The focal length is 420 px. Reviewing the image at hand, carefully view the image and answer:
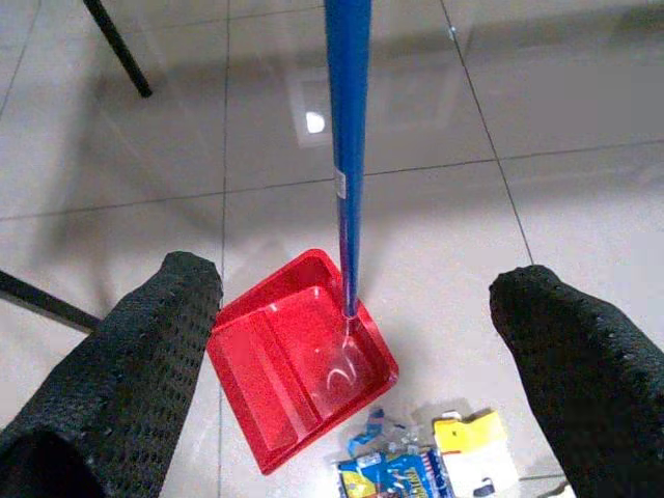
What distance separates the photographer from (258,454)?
2.106 ft

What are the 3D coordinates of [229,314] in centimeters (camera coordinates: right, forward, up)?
(-17.4, 71.2, -12.2)

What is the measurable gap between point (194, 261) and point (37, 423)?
4.4cm

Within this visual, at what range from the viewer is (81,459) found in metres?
0.05

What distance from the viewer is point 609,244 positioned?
0.73 metres

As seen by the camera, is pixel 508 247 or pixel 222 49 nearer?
pixel 508 247

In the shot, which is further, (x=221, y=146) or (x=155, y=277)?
(x=221, y=146)

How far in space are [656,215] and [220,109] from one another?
894 mm

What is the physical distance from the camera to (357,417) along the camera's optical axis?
655mm

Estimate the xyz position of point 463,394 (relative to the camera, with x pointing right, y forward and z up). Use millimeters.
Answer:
(204, 641, -234)

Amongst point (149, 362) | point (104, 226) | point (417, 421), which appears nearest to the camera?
point (149, 362)

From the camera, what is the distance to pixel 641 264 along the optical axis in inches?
27.77

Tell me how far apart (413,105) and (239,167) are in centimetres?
39.1

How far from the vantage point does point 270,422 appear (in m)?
0.66

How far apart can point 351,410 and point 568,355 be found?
57.7 cm

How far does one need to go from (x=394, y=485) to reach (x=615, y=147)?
2.405 feet

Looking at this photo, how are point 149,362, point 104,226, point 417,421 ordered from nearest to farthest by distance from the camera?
point 149,362 < point 417,421 < point 104,226

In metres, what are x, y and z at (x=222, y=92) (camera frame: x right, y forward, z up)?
(-0.251, 0.955, 0.347)

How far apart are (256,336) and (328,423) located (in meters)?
0.19

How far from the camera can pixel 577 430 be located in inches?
2.89

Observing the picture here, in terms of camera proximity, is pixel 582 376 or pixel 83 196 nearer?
pixel 582 376

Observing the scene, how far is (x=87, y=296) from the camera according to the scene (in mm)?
781

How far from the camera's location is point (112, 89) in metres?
0.99
